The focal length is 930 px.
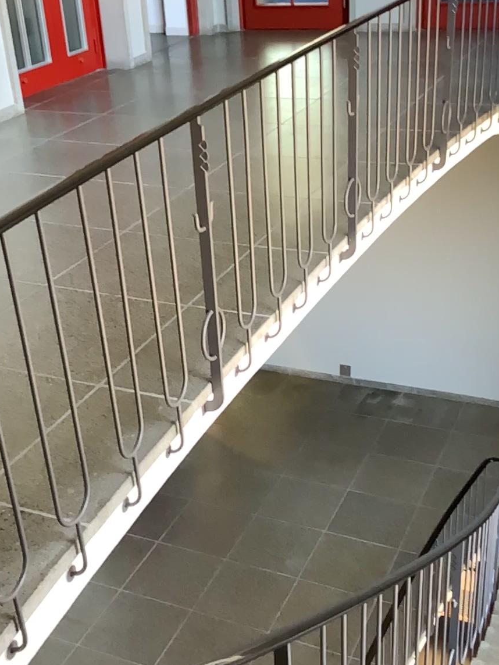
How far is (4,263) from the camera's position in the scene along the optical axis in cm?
213

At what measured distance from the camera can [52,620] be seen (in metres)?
2.36

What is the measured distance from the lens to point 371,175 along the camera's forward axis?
14.8 ft

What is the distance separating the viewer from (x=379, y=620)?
10.0ft

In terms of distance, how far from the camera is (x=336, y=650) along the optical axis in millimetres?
2599
